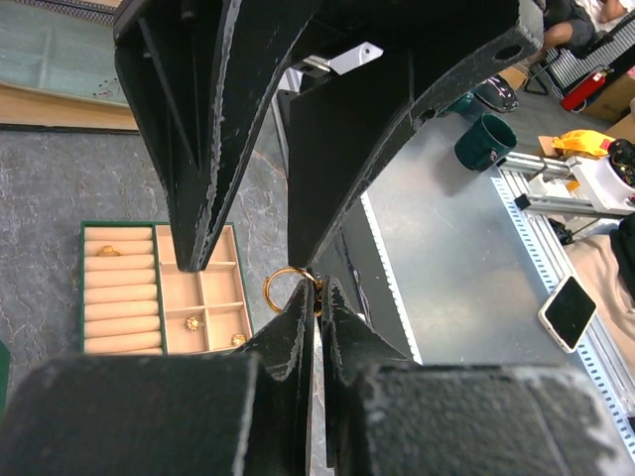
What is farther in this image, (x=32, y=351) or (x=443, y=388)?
(x=32, y=351)

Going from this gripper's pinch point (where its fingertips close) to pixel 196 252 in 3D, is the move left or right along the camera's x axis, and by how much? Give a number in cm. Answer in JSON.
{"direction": "left", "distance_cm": 4.0}

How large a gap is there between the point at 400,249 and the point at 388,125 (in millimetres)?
465

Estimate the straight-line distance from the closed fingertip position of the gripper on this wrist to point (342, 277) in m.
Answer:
0.365

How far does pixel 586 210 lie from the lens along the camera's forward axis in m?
0.891

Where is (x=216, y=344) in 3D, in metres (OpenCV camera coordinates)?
(-0.108, 0.107, 0.395)

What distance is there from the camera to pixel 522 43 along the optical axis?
0.373 feet

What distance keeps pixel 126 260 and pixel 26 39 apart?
295mm

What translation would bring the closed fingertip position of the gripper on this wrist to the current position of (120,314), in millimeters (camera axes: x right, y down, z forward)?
(-186, 51, 209)

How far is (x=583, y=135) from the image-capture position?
241.4cm

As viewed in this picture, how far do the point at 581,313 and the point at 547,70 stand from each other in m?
4.440

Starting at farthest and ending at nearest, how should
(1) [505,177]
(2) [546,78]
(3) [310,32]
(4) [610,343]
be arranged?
(2) [546,78] → (1) [505,177] → (4) [610,343] → (3) [310,32]

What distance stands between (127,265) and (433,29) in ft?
1.173

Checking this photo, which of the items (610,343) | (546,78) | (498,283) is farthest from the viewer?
(546,78)

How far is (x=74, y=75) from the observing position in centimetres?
44.7

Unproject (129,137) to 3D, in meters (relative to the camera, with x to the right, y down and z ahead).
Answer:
(-0.239, -0.126, 0.477)

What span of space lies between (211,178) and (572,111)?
4.952 m

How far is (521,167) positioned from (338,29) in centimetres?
86.5

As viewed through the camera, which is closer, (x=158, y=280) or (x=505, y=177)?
(x=158, y=280)

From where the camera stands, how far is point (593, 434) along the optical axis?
31mm

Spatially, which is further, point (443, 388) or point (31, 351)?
point (31, 351)

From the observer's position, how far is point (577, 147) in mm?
2410

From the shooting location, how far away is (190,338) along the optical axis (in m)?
0.386

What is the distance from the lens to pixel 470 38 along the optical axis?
0.374 feet

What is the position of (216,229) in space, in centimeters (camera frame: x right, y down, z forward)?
(-3.4, -0.3, 12.5)

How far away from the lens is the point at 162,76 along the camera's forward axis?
4.45 inches

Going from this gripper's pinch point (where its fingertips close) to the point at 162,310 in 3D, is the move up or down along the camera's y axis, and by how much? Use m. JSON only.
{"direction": "down", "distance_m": 0.050}
